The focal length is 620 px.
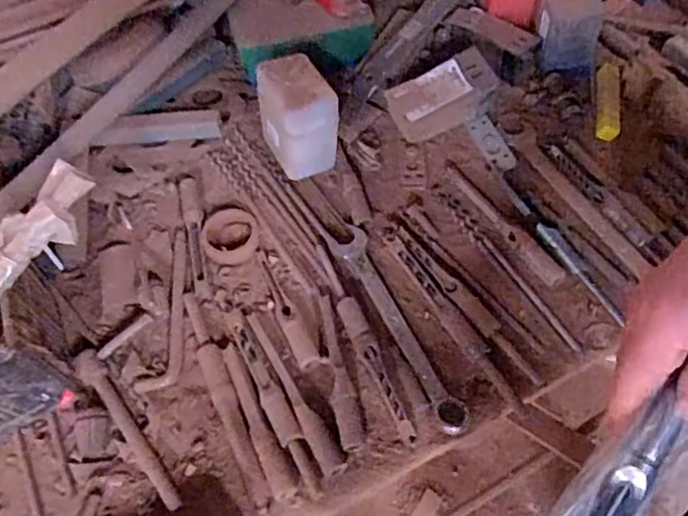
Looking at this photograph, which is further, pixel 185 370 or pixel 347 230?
pixel 347 230

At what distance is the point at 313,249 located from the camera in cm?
58.0

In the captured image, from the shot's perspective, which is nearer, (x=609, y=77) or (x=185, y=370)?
(x=185, y=370)

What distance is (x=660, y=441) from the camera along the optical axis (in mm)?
312

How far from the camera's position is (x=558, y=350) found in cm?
52.2

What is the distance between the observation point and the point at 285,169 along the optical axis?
24.51 inches

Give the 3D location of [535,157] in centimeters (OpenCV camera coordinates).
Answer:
(19.3, -10.1, 62.5)

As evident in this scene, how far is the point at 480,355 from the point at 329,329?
0.424ft

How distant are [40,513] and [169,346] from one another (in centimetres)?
15.8

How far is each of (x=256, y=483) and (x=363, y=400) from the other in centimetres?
10.6

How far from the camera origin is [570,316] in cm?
53.9

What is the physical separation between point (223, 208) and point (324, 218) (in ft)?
0.338

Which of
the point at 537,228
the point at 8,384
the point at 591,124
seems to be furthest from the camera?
the point at 591,124

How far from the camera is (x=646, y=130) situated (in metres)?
0.643

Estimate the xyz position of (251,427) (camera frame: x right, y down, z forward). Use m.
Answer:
(-0.073, 0.134, 0.492)

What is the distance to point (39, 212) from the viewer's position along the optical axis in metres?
0.430

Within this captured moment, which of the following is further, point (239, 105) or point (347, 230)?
point (239, 105)

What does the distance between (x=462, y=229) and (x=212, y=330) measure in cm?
25.0

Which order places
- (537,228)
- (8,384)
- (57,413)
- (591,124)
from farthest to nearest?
(591,124) → (537,228) → (57,413) → (8,384)

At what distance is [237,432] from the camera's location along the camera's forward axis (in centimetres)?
49.2

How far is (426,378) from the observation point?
1.677 ft

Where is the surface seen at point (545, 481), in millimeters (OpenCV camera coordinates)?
(368, 408, 1132)

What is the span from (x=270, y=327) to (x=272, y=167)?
0.609ft
